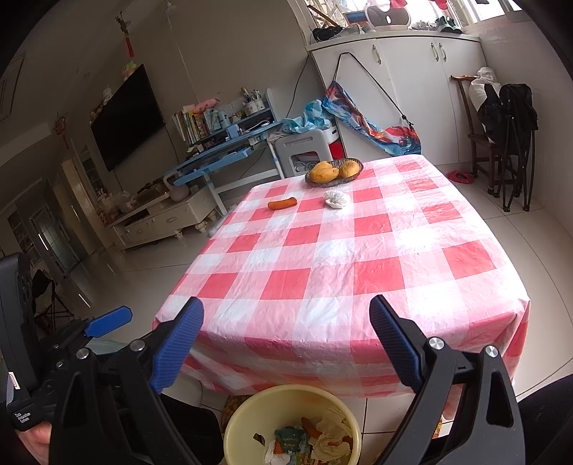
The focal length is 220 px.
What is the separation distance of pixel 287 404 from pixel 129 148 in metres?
2.509

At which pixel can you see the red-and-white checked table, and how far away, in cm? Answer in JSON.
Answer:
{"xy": [336, 250], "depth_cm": 29.5}

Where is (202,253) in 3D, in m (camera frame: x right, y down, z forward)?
(-0.169, 0.026, 0.420)

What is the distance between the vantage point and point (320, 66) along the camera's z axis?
973mm

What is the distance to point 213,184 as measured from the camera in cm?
165.1

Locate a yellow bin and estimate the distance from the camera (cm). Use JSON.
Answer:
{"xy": [251, 414], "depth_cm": 30.1}

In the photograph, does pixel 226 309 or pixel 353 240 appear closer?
pixel 226 309

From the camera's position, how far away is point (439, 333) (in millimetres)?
145

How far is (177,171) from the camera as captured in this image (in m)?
1.342

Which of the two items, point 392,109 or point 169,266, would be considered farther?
point 169,266

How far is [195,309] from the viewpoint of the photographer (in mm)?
100

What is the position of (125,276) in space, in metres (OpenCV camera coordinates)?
(-1.538, 0.345, 1.680)

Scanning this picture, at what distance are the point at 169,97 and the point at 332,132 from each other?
4.718 ft

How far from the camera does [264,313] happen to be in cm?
24.1

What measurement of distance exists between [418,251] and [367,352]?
13.5cm

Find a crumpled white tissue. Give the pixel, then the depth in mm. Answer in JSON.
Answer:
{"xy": [336, 198], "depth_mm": 392}

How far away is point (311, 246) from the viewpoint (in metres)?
0.324

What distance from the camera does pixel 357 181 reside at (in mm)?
459

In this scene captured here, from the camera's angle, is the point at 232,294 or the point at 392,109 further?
the point at 392,109

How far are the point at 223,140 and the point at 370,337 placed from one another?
166.6 centimetres
